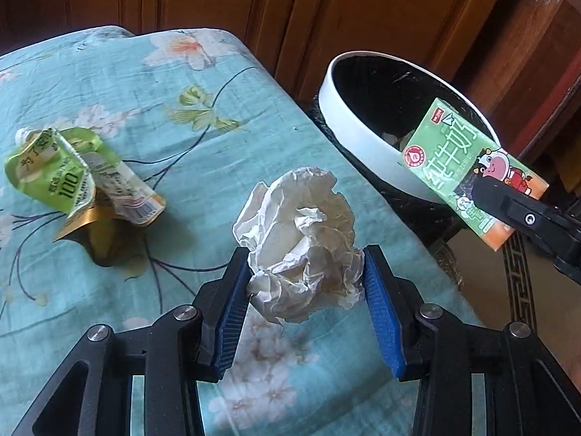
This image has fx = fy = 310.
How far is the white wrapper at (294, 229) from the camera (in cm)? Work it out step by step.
Real size: about 5.0 cm
Opposite edges: (281, 176), (315, 311)
Apparent size = sqrt((315 - 281)^2 + (311 - 176)^2) = 139 px
Depth = focal length * real size / apparent size = 310 * 5.0 / 139 = 11.2 cm
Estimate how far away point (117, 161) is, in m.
0.169
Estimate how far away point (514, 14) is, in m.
0.564
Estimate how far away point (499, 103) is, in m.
0.596
